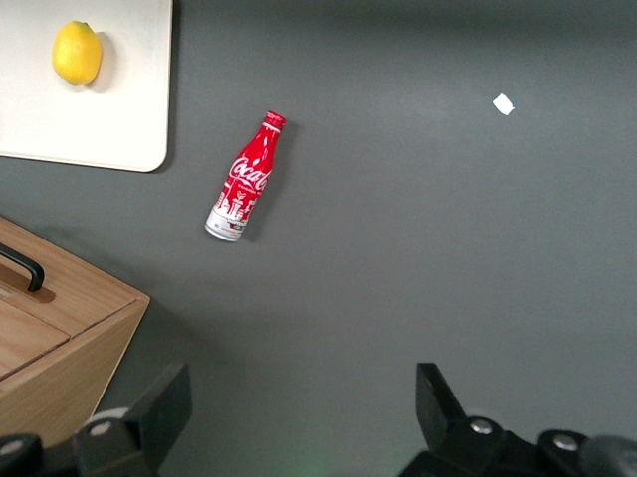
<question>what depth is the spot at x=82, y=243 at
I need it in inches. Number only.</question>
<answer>23.2</answer>
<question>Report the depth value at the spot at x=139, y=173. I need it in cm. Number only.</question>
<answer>56.8</answer>
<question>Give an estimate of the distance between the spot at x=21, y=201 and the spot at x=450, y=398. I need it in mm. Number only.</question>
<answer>692</answer>
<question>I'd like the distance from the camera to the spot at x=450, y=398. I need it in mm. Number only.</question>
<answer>112</answer>
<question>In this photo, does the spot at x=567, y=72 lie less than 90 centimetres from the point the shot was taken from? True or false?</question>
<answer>True.</answer>
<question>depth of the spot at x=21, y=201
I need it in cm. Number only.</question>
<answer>58.0</answer>
